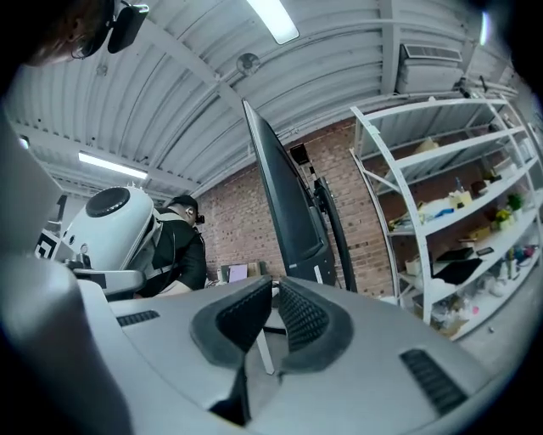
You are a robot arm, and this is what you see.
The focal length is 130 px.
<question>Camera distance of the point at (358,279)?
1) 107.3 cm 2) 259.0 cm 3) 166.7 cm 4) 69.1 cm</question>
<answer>1</answer>
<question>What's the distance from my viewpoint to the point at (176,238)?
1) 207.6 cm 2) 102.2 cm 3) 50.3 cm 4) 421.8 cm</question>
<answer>3</answer>
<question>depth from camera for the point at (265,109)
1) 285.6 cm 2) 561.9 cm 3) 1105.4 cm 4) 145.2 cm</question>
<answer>4</answer>
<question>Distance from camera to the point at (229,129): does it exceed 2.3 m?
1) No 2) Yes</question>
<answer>1</answer>
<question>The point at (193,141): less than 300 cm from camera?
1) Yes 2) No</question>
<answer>1</answer>
